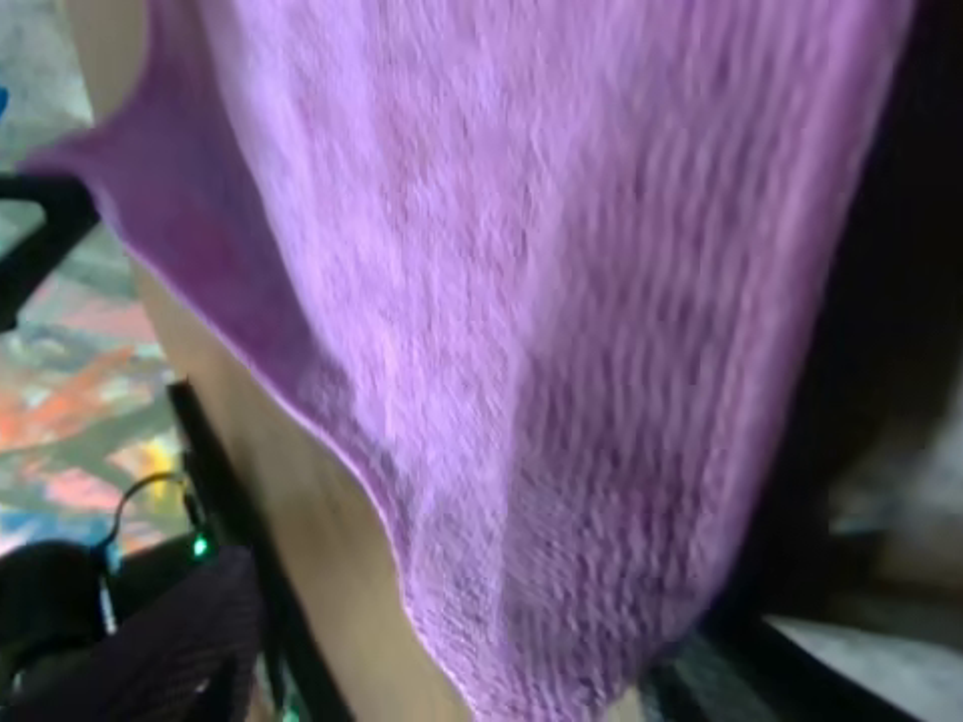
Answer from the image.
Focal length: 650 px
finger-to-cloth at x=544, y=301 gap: 47 millimetres.
